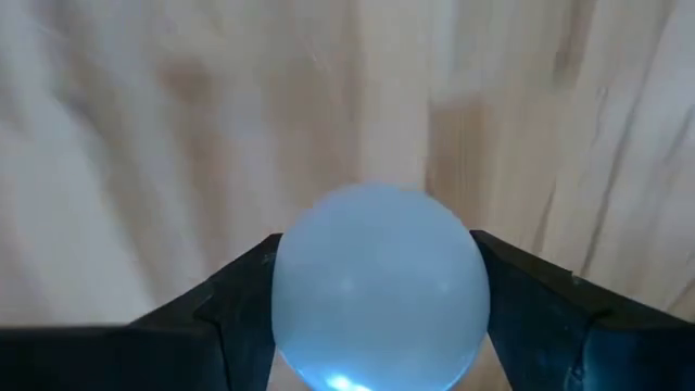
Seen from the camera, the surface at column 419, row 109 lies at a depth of 0.213 meters.
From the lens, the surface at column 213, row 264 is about 0.226 meters away.
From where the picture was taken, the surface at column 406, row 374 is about 0.078 meters away.
